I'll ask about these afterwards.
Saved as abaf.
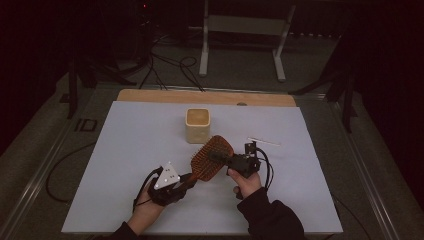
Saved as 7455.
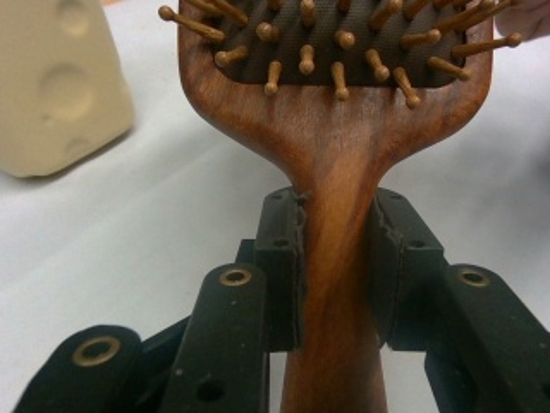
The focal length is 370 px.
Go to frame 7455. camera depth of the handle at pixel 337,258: 8.4 cm
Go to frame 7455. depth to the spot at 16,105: 18.4 cm
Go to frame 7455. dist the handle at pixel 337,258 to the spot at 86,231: 16.0 cm
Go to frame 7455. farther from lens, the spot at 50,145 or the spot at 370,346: the spot at 50,145
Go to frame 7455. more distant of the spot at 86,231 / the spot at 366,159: the spot at 86,231
